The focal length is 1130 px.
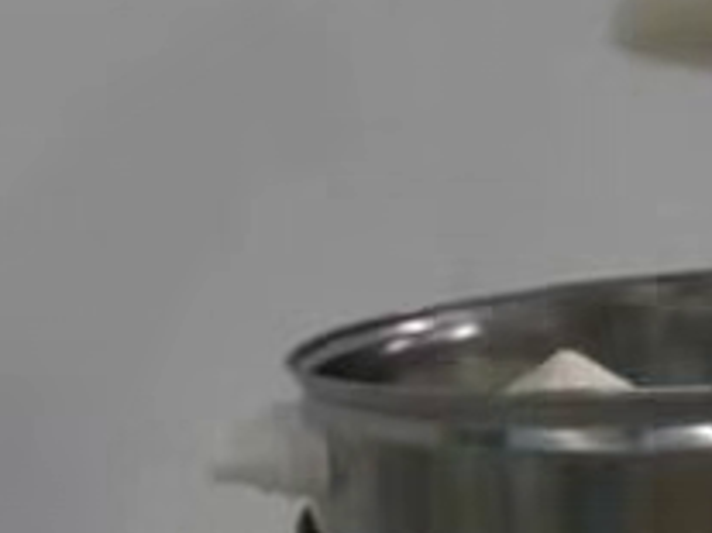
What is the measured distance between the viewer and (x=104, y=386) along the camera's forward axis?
71.4cm

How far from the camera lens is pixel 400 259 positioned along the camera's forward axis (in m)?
0.75

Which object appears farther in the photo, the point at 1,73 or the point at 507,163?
the point at 507,163

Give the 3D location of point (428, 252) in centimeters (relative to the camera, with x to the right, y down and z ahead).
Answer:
(4.2, -0.7, 75.7)

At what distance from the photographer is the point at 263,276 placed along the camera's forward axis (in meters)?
0.73

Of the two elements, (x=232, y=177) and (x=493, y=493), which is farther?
(x=232, y=177)

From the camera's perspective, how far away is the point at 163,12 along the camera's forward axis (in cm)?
70.8

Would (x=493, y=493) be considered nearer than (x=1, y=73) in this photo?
Yes

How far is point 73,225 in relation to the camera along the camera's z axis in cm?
70.3

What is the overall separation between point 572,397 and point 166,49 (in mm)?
450

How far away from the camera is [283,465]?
0.41 m

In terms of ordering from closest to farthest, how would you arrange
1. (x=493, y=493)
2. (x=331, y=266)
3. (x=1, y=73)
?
(x=493, y=493) < (x=1, y=73) < (x=331, y=266)

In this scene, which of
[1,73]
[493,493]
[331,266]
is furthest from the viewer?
[331,266]

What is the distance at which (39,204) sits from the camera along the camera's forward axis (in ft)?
2.29

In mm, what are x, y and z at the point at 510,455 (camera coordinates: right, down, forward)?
(44, 56, 344)

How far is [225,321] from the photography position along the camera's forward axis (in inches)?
28.72

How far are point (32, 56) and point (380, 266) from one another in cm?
25.6

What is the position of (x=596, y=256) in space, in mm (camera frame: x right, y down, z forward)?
(150, -4, 783)

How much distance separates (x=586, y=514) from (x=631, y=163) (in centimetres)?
47.9

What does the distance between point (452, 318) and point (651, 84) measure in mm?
293

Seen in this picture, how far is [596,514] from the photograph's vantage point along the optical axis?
333mm

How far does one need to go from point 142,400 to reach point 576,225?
30.1 centimetres

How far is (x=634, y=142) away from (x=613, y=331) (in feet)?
0.76
